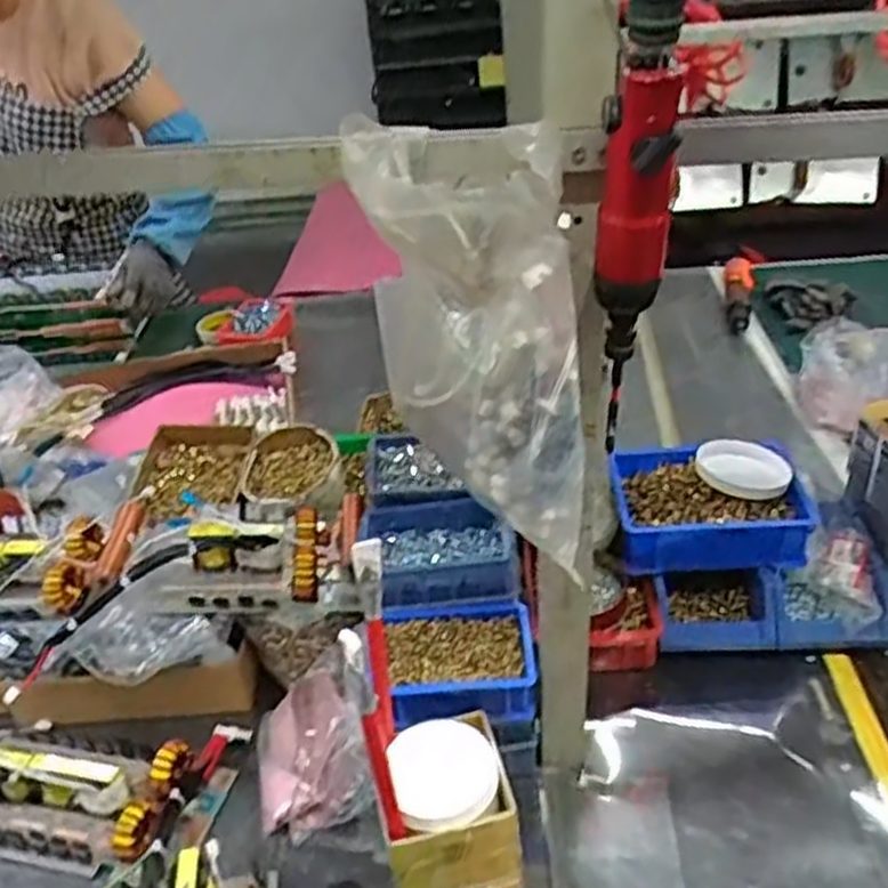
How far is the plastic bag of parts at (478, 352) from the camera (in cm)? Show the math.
Opposite edges: (538, 122), (578, 585)
True size ≈ 26.4 cm
Apparent size = √((578 - 538)² + (585 - 122)²) = 465 px
Focal length ≈ 900 px
Distance = focal length · true size / apparent size = 900 · 26.4 / 465 = 51.1 cm
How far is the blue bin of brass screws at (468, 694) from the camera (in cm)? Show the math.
Opposite edges: (392, 684), (537, 683)
True size ≈ 13.2 cm
Apparent size = √((537 - 392)² + (684 - 683)²) = 145 px
Distance = focal length · true size / apparent size = 900 · 13.2 / 145 = 81.9 cm
